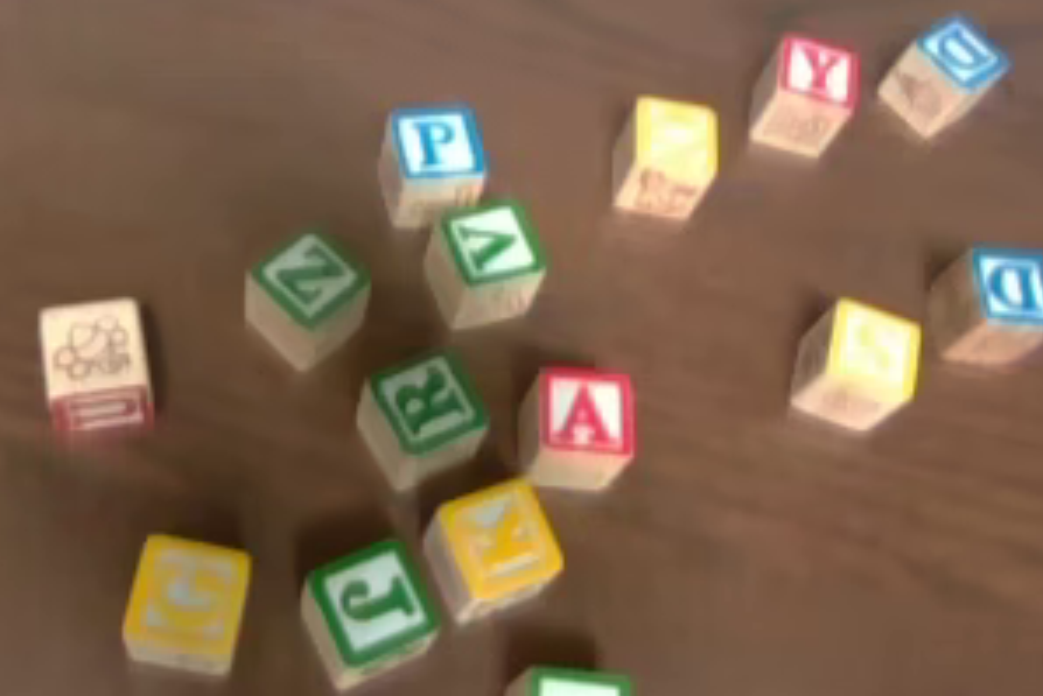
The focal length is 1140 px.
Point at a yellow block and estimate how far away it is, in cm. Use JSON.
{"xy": [873, 337], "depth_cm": 38.2}
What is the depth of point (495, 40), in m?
0.458
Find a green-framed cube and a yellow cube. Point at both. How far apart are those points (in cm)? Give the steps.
Green-framed cube: at (306, 281), depth ≈ 36.5 cm
Yellow cube: at (491, 543), depth ≈ 33.5 cm
Gap across the image ≈ 9.8 cm
Depth gap = 36.5 − 33.5 = 3.0 cm
Straight-line distance = √(gap across the image² + depth gap²) = √(9.8² + 3.0²) = 10.2 cm
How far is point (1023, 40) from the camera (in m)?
0.496
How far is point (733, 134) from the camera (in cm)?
45.2
